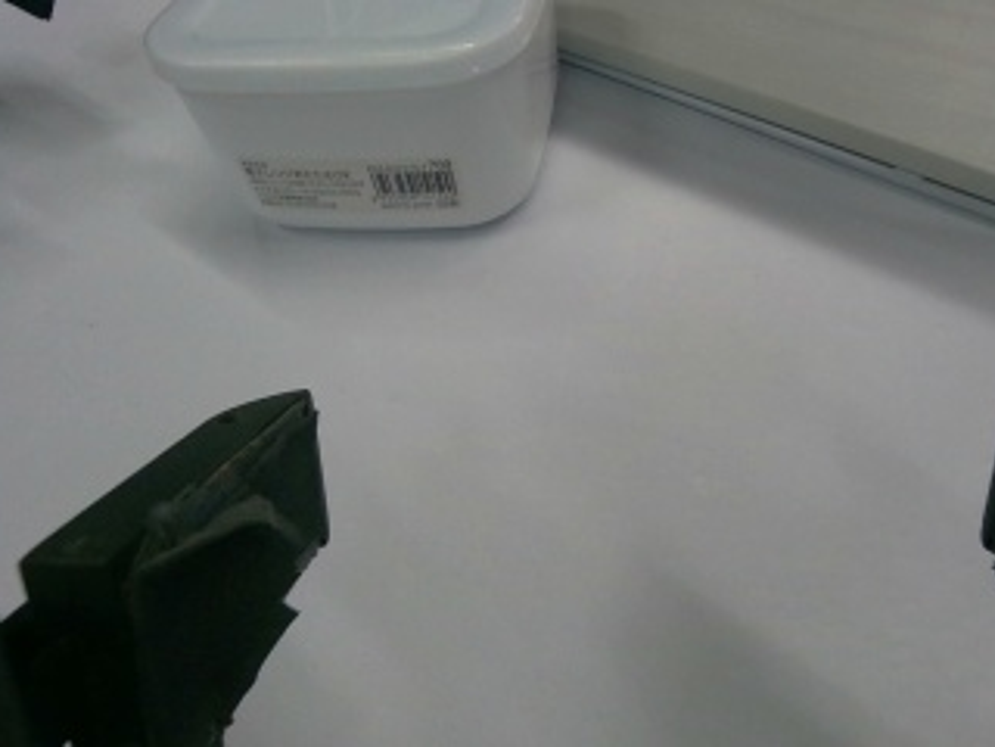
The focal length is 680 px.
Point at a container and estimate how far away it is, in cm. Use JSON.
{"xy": [371, 101], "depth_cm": 18.6}
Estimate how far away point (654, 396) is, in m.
0.184
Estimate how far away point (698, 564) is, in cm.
15.5
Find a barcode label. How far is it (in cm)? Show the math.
Pixel: (300, 185)
Edge pixels: (250, 185), (458, 185)
Size in pixels = 458 - 250 = 208 px
True size ~ 6.7 cm
Depth = focal length * true size / size in pixels = 680 * 6.7 / 208 = 21.9 cm
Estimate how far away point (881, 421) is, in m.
0.175
